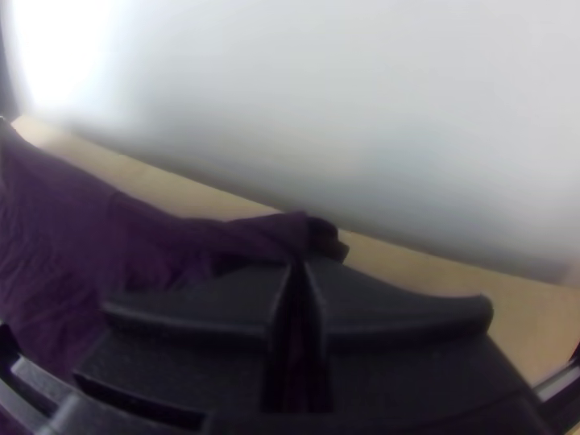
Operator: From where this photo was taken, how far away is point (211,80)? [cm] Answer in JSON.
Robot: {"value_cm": 29.4}
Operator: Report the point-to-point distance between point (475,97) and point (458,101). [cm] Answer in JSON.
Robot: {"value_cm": 1.8}
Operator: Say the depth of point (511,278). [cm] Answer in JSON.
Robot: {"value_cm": 19.1}
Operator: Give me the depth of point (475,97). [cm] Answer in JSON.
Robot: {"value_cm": 19.3}
